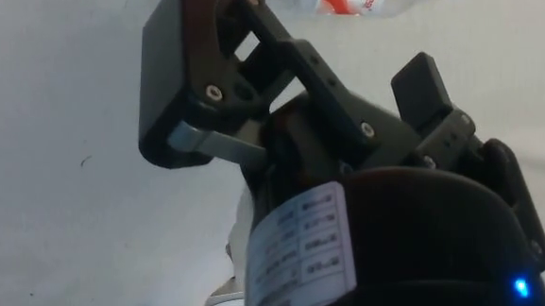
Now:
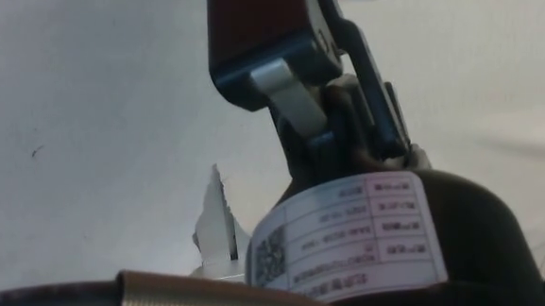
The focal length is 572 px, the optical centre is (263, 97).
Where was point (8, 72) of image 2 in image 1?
[64, 85]
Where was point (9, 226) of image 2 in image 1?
[58, 231]
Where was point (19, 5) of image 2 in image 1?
[76, 24]
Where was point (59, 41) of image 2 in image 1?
[110, 56]
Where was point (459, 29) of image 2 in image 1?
[476, 46]
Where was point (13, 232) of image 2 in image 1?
[61, 237]
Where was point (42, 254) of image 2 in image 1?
[86, 260]
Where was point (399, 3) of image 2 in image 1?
[418, 21]
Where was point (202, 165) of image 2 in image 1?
[235, 175]
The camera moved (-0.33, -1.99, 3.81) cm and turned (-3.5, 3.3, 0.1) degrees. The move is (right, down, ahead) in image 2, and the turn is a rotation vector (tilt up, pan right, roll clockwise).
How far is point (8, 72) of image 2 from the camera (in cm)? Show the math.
Same point in image 1: (64, 85)
Lens distortion: small
With the camera's turn undone = (64, 85) rotated by (3.5, -3.3, -0.1) degrees = (26, 50)
Shift in y = 50 - 72 = -22 px
Pixels from centre = 50 - 97 = -47 px
Depth = (focal length · move down - pixels from centre · move ahead) / shift = (572 · (-1.99) - (-47) · 3.81) / (-22) = (-1138.28 - (-179.07)) / (-22) = -959.21 / (-22) = 43.6 cm
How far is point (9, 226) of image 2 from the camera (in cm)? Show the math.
Same point in image 1: (58, 231)
Lens distortion: small
With the camera's turn undone = (58, 231) rotated by (3.5, -3.3, -0.1) degrees = (23, 198)
Shift in y = 198 - 226 = -28 px
Pixels from centre = 198 - 97 = 101 px
Depth = (focal length · move down - pixels from centre · move ahead) / shift = (572 · (-1.99) - 101 · 3.81) / (-28) = (-1138.28 - 384.81) / (-28) = -1523.09 / (-28) = 54.4 cm
